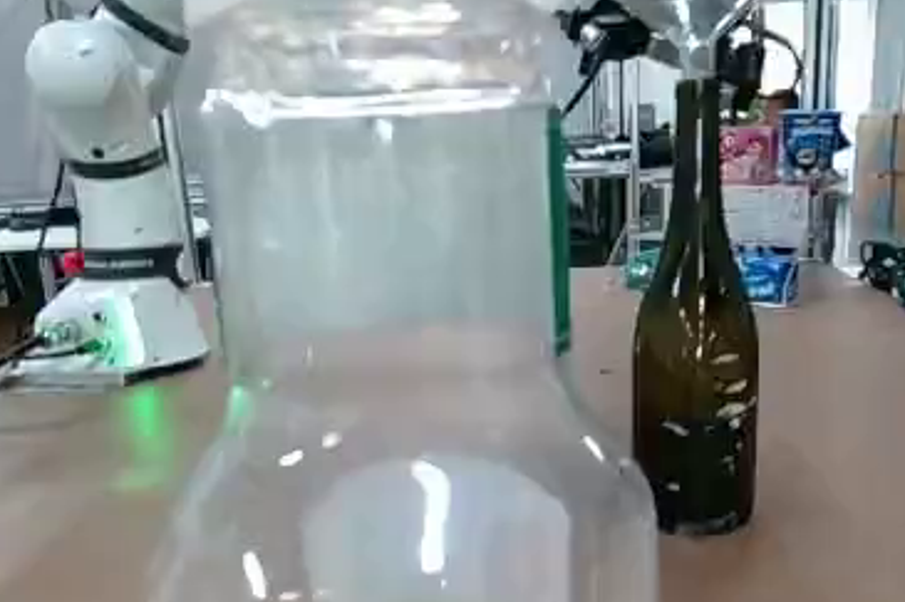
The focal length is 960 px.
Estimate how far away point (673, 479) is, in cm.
65.0
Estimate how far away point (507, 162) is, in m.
0.102
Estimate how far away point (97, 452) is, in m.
0.874
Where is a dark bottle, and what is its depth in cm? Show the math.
Location: (695, 348)
Edge pixels: (695, 80), (695, 533)
Size in pixels = 533 - 80 = 453 px
Physical size ≈ 29.2 cm
Distance = focal length * physical size / size in pixels = 960 * 29.2 / 453 = 61.9 cm
